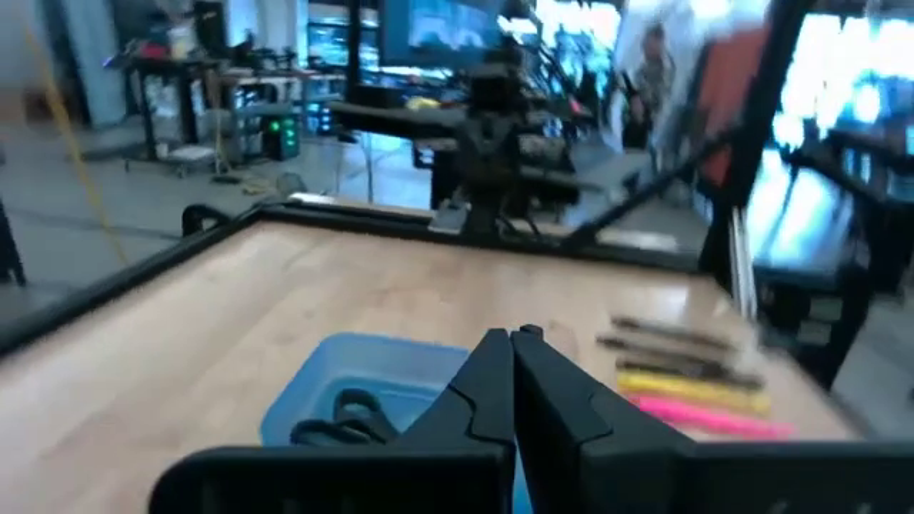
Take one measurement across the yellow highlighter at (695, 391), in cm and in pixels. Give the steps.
Real size ≈ 14.4 cm
Edge pixels: (617, 379), (769, 404)
Size in the image = sqrt((769 - 617)^2 + (404 - 379)^2) = 154 px
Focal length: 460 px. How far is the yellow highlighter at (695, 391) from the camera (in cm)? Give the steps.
Depth = focal length * real size / size in the image = 460 * 14.4 / 154 = 43.0 cm
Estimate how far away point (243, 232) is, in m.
0.72
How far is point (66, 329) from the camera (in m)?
0.44
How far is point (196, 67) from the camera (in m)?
3.91
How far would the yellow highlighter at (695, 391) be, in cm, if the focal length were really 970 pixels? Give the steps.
Depth = focal length * real size / size in the image = 970 * 14.4 / 154 = 90.7 cm
